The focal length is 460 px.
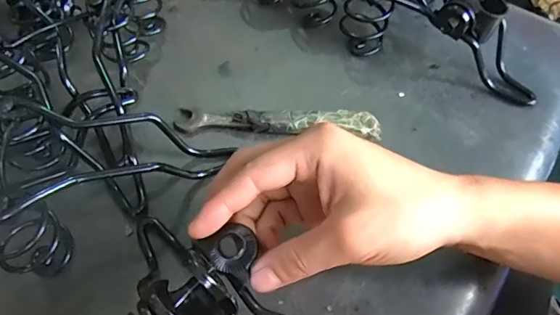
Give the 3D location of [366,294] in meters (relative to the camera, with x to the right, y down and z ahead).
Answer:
(0.059, 0.093, 0.311)

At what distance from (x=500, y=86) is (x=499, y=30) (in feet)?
0.164

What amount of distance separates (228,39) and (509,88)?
0.873 feet

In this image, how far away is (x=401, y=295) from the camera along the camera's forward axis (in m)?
0.311

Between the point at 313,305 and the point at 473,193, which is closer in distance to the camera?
the point at 473,193

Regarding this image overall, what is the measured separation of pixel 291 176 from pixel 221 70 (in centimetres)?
21.1

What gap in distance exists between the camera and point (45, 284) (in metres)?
0.318

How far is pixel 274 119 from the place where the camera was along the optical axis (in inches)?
14.93

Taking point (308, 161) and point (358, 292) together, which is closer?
point (308, 161)

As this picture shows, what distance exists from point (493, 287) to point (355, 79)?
209mm

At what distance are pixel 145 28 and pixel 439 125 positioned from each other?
0.296 meters

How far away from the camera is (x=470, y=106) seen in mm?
404

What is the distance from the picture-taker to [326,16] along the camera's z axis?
0.462 meters

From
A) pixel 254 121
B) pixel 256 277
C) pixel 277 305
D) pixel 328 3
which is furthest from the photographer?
pixel 328 3

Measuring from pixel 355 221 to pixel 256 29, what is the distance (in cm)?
28.4

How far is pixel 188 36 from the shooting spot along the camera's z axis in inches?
17.66

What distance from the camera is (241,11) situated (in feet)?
1.555

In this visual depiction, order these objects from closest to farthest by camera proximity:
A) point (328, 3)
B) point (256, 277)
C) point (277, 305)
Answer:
point (256, 277), point (277, 305), point (328, 3)

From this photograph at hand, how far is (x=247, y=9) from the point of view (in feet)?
1.562

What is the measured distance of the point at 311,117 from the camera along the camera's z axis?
1.243ft

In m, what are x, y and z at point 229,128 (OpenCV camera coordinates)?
(-0.043, -0.024, 0.389)

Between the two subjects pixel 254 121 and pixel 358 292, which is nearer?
pixel 358 292

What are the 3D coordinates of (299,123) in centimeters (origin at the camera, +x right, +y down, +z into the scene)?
(1.6, -2.8, 37.7)
